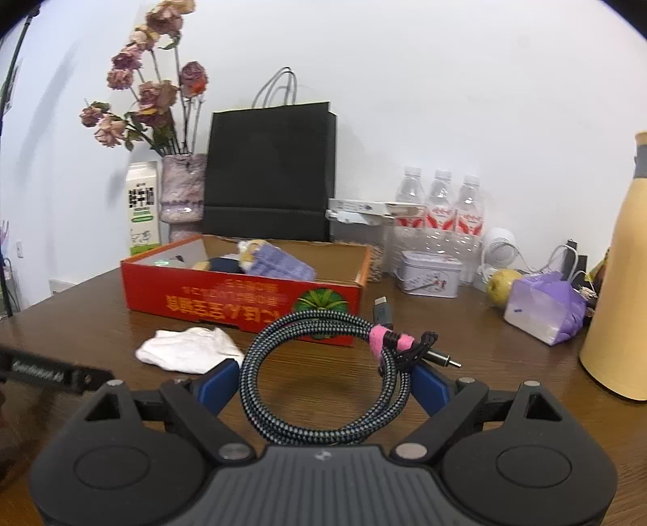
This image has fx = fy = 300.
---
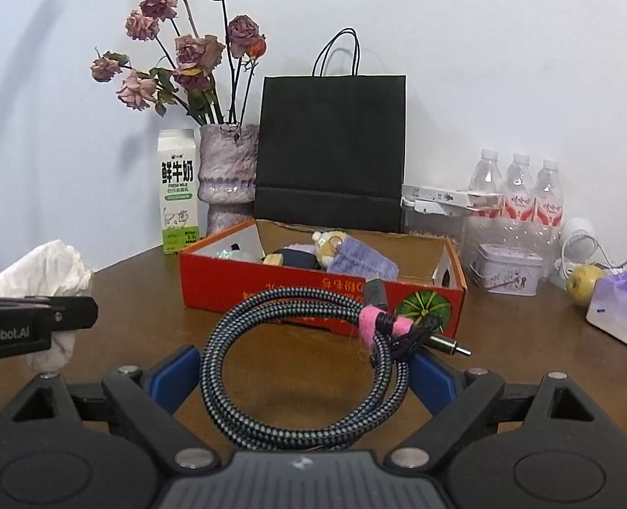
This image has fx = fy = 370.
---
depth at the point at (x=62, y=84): 84.2 cm
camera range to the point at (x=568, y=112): 53.5 cm
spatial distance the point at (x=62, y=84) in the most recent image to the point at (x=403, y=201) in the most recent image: 104.4 cm
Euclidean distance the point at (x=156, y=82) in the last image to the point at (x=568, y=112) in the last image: 76.6 cm
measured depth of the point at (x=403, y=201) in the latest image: 57.2 cm
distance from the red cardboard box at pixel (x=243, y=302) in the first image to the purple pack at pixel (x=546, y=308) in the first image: 39.6 cm
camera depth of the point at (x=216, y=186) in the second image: 63.8 cm
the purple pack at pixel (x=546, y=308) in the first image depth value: 33.3 cm
